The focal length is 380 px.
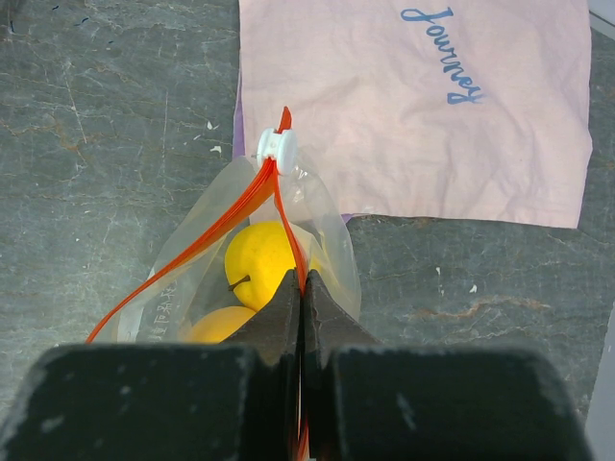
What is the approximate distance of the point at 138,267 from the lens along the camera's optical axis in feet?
1.15

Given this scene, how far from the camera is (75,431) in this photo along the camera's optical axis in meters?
0.03

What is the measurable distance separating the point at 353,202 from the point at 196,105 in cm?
18.6

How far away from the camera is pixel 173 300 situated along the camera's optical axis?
35.2cm

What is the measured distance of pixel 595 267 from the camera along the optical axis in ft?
1.47

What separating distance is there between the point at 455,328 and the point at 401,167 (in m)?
0.18

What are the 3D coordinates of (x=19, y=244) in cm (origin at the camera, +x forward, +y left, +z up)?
(33.3, 25.8, -1.1)

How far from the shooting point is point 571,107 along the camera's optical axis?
1.424 feet

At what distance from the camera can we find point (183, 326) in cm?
34.7

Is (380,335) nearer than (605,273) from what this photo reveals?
Yes

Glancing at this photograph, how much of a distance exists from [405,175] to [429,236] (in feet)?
0.24

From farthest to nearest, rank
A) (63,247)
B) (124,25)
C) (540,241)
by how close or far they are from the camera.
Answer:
(540,241) → (124,25) → (63,247)

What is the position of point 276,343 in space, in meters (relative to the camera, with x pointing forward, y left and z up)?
(0.079, 0.006, -0.023)

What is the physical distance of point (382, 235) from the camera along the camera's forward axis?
0.40m

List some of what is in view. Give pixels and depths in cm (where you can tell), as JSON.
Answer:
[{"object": "white slider", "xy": [276, 146], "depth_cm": 12.4}, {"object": "yellow lemon", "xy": [259, 254], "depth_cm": 29.7}, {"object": "orange-red zipper", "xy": [191, 254]}, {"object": "orange fruit", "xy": [216, 327]}]

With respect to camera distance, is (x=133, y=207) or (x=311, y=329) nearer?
(x=311, y=329)

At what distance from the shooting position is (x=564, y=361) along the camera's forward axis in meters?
0.43

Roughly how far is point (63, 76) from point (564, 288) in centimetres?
58.3
